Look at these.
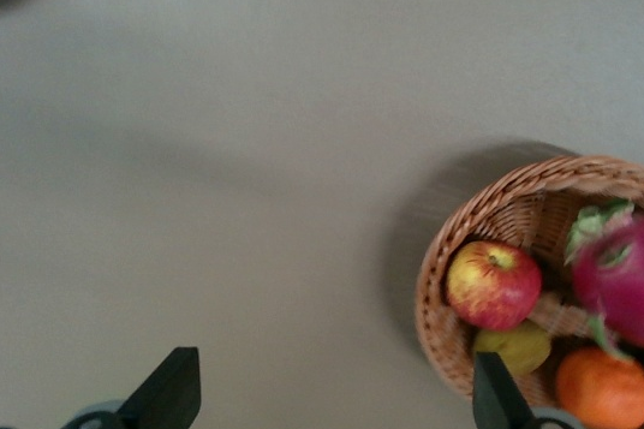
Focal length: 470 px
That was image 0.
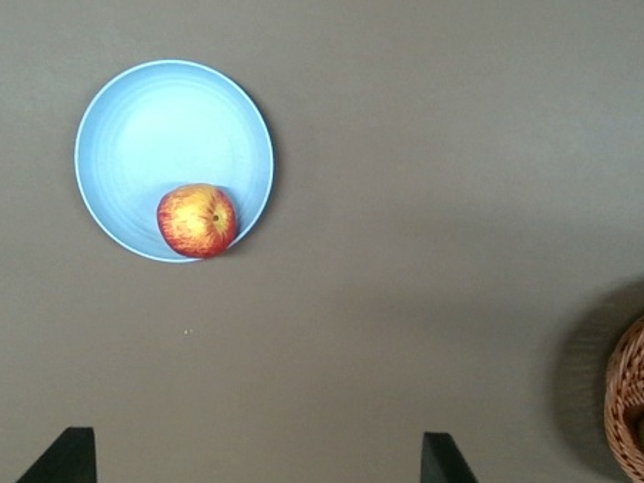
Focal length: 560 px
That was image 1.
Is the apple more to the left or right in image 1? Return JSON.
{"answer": "left"}
